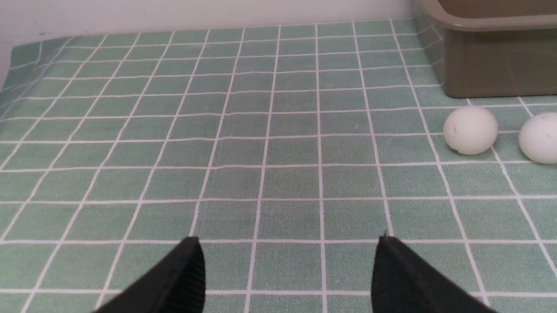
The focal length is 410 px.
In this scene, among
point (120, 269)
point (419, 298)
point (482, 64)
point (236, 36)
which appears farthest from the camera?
point (236, 36)

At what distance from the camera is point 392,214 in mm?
297

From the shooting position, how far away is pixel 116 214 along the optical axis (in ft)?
1.039

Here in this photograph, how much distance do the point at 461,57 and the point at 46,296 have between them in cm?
37.0

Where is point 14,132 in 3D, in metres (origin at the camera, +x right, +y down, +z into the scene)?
(-0.262, -0.024, 0.410)

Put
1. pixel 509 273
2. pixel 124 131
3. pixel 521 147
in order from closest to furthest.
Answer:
pixel 509 273 → pixel 521 147 → pixel 124 131

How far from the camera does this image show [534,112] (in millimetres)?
375

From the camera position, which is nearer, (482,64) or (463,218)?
(463,218)

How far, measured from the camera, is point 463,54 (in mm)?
356

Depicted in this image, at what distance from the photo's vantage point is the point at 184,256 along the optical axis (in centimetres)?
10.1

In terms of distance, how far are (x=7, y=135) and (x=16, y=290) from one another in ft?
0.651

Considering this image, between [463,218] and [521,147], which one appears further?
[521,147]

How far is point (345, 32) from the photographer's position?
526 mm

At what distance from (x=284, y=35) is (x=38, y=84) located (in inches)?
11.81

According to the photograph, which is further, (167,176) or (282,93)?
(282,93)

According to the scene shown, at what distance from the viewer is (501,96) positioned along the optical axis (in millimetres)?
394

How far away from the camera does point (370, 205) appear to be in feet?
1.003

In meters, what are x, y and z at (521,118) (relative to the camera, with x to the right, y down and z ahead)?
(0.218, -0.034, 0.370)

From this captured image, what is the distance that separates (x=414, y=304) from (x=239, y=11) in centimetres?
52.5

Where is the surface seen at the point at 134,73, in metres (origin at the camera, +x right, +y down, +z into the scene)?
(-0.168, -0.097, 0.483)

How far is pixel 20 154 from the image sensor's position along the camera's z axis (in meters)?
0.382

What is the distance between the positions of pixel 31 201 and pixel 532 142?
39.8 cm

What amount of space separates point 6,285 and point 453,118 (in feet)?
1.145
